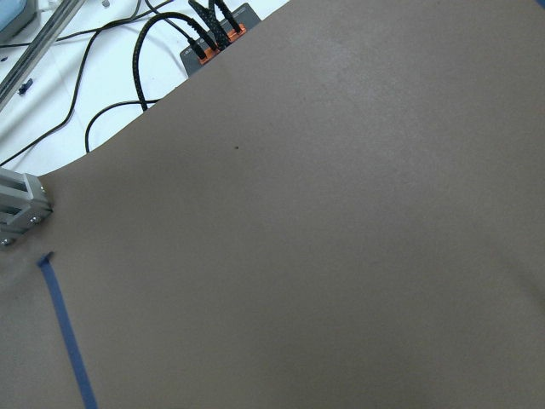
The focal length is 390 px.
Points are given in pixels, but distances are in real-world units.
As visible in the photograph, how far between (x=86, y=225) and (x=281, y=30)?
0.217m

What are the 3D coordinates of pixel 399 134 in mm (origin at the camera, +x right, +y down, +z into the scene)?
(81, -44, 253)

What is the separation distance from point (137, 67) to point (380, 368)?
0.307 meters

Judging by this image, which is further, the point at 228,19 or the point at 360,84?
the point at 228,19

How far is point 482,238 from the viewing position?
0.225m

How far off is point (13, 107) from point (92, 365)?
1.337ft

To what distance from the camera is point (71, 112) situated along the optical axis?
19.42 inches

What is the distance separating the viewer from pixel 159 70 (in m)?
0.458

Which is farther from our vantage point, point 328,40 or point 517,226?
point 328,40

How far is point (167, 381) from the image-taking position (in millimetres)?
266

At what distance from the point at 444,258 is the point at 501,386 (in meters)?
0.071

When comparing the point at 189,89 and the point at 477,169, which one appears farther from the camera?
the point at 189,89

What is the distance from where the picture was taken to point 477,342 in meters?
0.215

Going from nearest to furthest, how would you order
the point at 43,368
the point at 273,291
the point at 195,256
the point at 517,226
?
the point at 517,226 → the point at 273,291 → the point at 195,256 → the point at 43,368

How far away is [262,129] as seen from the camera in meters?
0.286

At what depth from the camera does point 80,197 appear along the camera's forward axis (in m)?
0.324

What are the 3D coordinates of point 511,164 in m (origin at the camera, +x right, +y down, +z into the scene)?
(0.138, -0.022, 0.228)

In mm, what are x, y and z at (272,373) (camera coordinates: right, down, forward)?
(0, 106, 245)

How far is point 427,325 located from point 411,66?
164 millimetres

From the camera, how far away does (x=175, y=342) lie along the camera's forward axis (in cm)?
27.1

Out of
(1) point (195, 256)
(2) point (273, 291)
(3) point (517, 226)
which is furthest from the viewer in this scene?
(1) point (195, 256)

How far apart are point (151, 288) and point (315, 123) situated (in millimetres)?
167

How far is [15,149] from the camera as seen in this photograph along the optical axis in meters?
0.511
